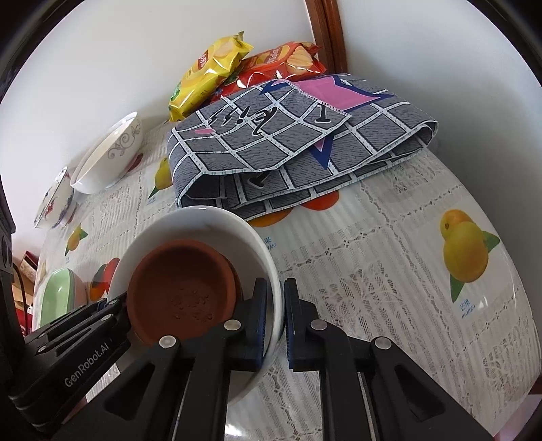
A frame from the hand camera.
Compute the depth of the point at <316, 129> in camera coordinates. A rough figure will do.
It's 18 centimetres away.
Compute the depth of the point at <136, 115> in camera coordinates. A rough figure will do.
It's 27 centimetres away.
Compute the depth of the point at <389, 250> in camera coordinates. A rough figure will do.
It's 14 centimetres away.
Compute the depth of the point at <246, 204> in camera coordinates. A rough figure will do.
It's 16 centimetres away.
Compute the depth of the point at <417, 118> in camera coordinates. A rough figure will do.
It's 13 centimetres away.
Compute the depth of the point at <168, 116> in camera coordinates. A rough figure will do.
It's 39 centimetres away.
